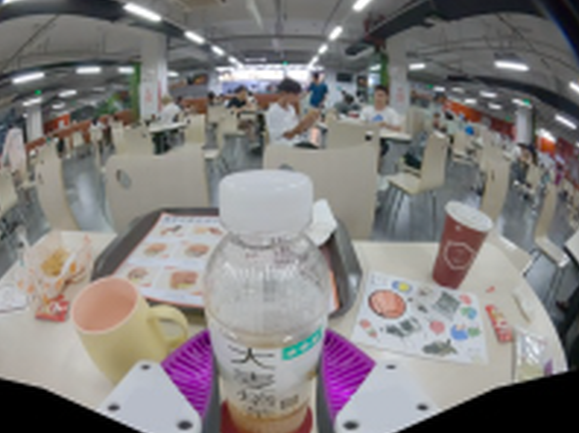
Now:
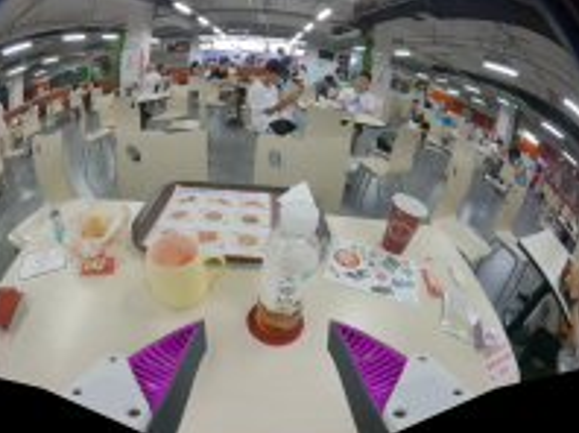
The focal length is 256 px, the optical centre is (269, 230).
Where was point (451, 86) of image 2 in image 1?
[468, 95]
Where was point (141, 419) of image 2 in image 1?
on the gripper
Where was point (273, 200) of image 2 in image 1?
hidden
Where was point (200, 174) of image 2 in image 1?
[198, 199]
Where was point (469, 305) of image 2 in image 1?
[539, 343]
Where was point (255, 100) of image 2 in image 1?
[273, 124]
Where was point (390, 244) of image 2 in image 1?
[444, 275]
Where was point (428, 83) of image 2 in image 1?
[445, 95]
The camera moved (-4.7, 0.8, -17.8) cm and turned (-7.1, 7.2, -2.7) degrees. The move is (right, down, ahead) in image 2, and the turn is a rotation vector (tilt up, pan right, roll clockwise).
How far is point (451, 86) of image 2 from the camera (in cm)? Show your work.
Match in image 1: (468, 95)
Lens distortion: too large to triangulate
Depth: about 528.2 cm
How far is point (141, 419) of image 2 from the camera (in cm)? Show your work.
Match in image 1: it moves with the camera, so can't triangulate
Depth: about 5.6 cm
